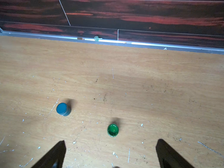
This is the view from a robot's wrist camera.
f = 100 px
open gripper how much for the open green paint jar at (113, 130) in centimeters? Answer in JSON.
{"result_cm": 3.3}
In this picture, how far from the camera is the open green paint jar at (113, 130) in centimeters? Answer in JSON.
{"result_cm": 28.5}
